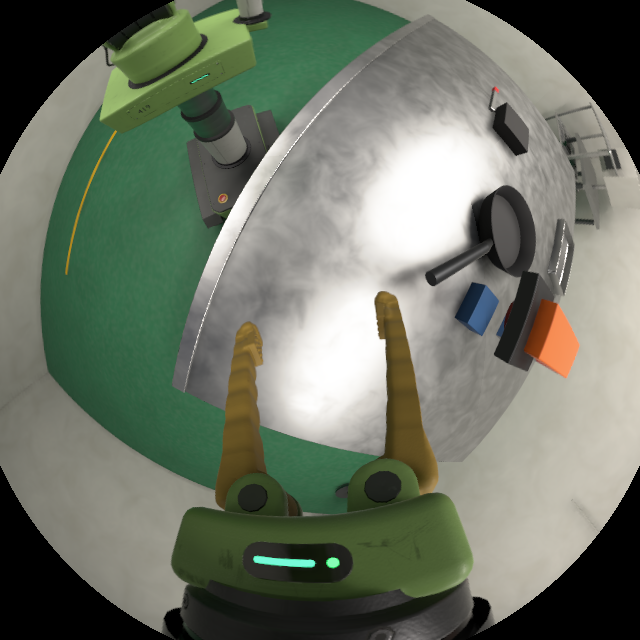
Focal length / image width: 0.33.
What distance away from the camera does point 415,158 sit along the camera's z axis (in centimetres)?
25.8

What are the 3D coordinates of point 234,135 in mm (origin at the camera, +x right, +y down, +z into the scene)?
(-327, -706, 544)

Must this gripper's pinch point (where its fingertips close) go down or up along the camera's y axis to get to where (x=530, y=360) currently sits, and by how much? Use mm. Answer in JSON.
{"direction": "down", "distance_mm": 43}

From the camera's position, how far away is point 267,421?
36.4 centimetres

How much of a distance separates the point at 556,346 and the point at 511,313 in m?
0.074

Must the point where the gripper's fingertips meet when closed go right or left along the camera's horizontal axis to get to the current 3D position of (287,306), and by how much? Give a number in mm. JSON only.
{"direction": "left", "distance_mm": 45}

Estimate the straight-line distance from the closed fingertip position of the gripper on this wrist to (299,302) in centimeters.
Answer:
14.0

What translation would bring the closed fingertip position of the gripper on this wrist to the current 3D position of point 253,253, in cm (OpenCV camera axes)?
(-9.2, -9.4, 10.8)

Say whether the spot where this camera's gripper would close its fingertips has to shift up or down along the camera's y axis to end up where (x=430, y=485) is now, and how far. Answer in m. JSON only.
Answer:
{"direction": "down", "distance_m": 0.043}

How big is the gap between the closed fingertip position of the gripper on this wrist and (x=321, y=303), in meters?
0.141

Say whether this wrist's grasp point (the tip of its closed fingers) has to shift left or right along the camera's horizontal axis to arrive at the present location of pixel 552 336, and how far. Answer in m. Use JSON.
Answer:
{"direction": "right", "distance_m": 0.220}

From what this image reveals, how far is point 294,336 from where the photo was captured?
32.2cm

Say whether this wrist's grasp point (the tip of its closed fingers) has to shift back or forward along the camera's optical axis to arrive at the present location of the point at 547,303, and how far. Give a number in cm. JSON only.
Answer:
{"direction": "back", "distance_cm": 5.9}

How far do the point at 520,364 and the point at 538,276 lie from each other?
0.283 feet

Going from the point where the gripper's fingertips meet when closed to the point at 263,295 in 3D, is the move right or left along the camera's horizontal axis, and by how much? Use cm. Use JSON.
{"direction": "left", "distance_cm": 7.9}

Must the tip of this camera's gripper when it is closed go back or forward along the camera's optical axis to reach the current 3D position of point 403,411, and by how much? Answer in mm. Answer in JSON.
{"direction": "back", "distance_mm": 111}

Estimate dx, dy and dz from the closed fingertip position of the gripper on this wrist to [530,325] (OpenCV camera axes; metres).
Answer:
(0.199, 0.005, -0.046)

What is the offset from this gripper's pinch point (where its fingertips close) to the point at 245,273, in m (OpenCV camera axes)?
(-0.104, -0.067, 0.114)

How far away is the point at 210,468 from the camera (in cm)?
155.0

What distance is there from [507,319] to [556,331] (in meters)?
0.059
